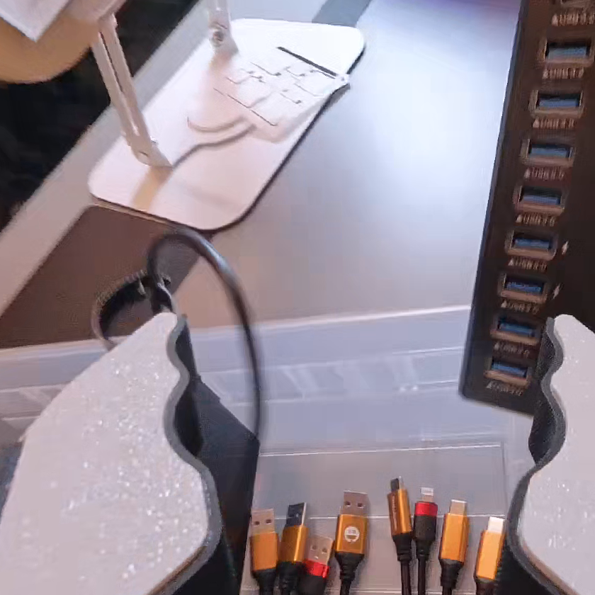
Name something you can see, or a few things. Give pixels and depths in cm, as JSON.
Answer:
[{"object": "long black USB hub", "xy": [593, 115], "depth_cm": 15.1}, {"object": "white stand", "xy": [233, 115], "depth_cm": 48.0}]

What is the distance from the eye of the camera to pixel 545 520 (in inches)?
2.73

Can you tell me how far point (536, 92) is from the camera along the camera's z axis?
0.160m

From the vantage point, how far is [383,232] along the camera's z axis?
374 mm

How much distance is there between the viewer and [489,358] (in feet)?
0.573
